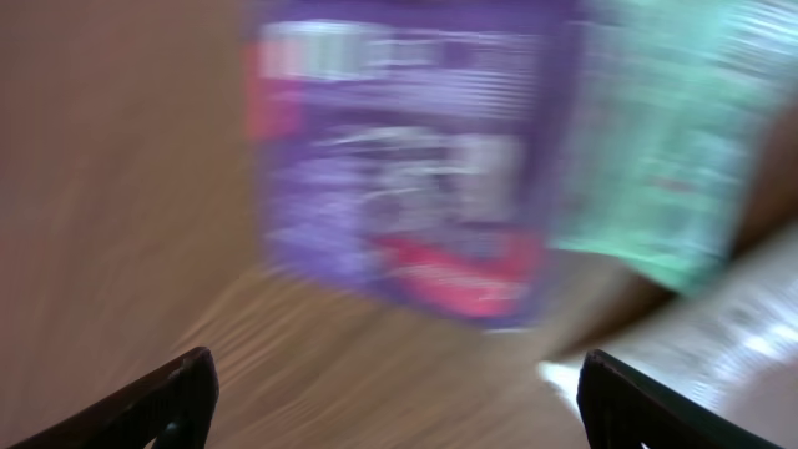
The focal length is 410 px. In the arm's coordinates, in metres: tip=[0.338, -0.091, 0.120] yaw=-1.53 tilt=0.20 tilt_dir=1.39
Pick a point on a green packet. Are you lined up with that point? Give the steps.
Green packet: at (682, 101)
Going straight down, the gripper lands at: (444, 200)
Offset right in the image: about 0.098 m
Offset up in the image: about 0.053 m
Image right, in the arm's axes = (cos(yaw), sin(yaw)) = (cos(-1.53), sin(-1.53)) = (0.041, -0.999)
Image up, in the arm's axes = (-sin(yaw), cos(yaw)) = (0.999, 0.041)
Move = offset right * image right + offset up * image up = 0.098 * (0.041, -0.999) + 0.053 * (0.999, 0.041) = (0.057, -0.096) m
Target = tip + move = (0.338, -0.091) + (0.057, -0.096) = (0.395, -0.187) m
Distance to move = sqrt(0.057^2 + (-0.096)^2) = 0.112 m
Lined up (within 0.02 m)? 0.112 >= 0.02, so no
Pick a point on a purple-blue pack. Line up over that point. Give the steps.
Purple-blue pack: at (412, 92)
Going straight down, the gripper lands at: (444, 200)
Offset right in the image: about -0.018 m
Offset up in the image: about 0.054 m
Image right, in the arm's axes = (cos(yaw), sin(yaw)) = (cos(-1.53), sin(-1.53)) = (0.041, -0.999)
Image up, in the arm's axes = (-sin(yaw), cos(yaw)) = (0.999, 0.041)
Move = offset right * image right + offset up * image up = -0.018 * (0.041, -0.999) + 0.054 * (0.999, 0.041) = (0.053, 0.020) m
Target = tip + move = (0.338, -0.091) + (0.053, 0.020) = (0.391, -0.071) m
Distance to move = sqrt(0.053^2 + 0.020^2) = 0.057 m
Lined up before moving (within 0.02 m)? 0.057 >= 0.02, so no
